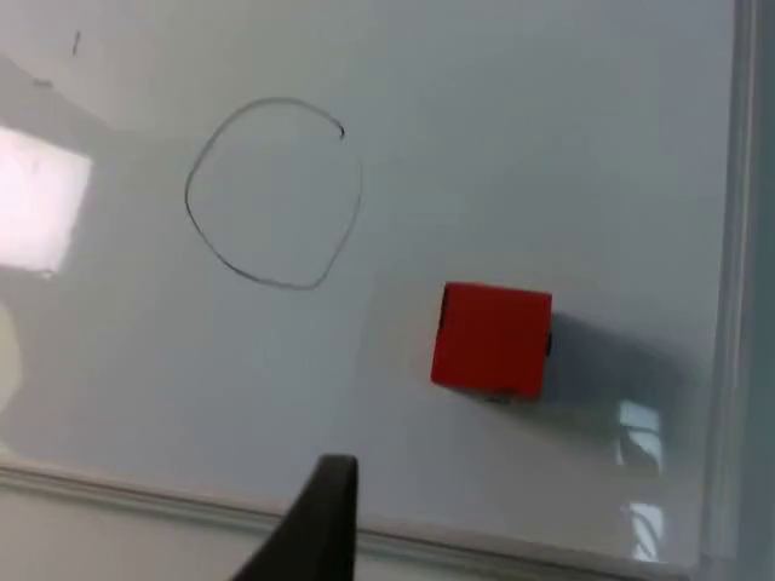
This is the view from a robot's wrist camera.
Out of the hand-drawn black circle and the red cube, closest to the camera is the red cube.
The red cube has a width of 0.048 metres.
